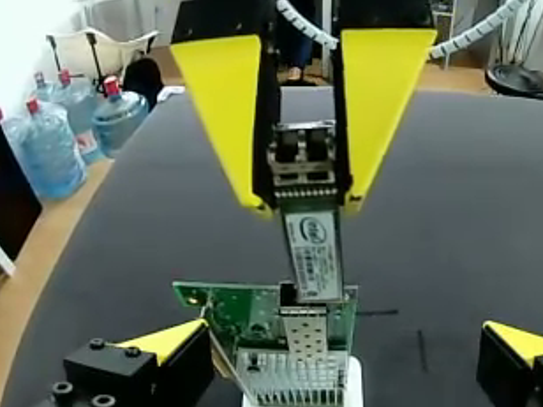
How far apart are the green board at (270, 316) and the optical module at (307, 224) in real space, point to point? Answer in a sentence.
The distance is about 0.05 meters.
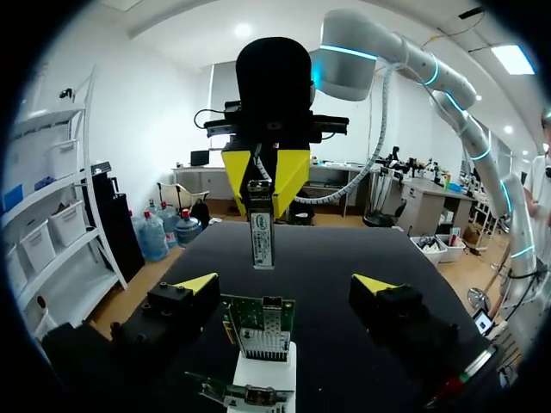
How far apart are the green circuit board at (259, 325) and the spot at (425, 133) in real space, point to point? Answer in a sentence.
The distance is about 3.63 meters.
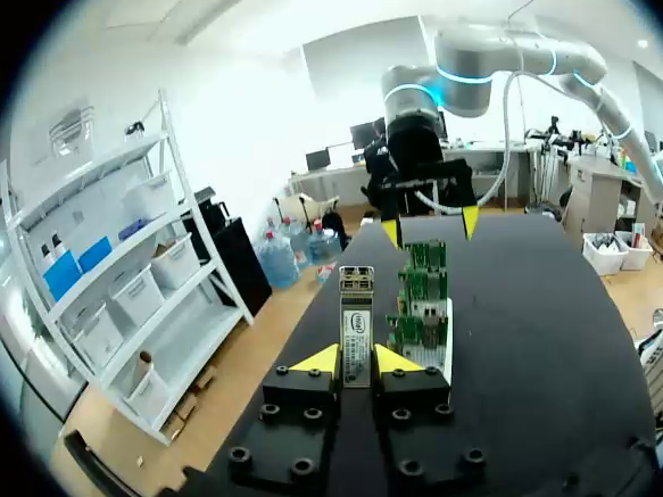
How far apart are the spot at (348, 214) and the silver optical module at (356, 317) in real space, point to point? Answer in a sentence.
The distance is about 3.28 meters.
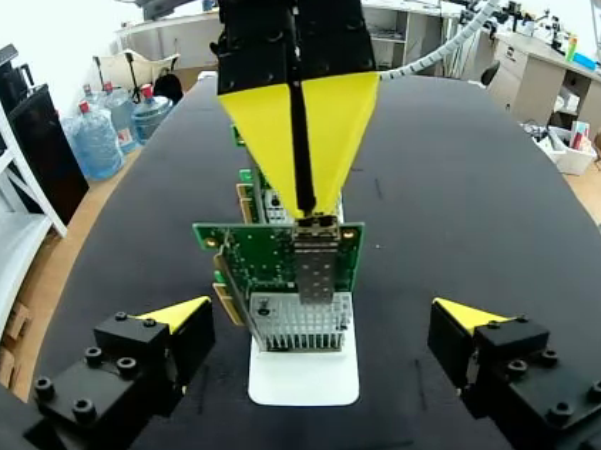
How far apart are the silver optical module at (316, 261) and the spot at (363, 308) in real space, point to point? Answer in a sentence.
The distance is about 0.16 meters.
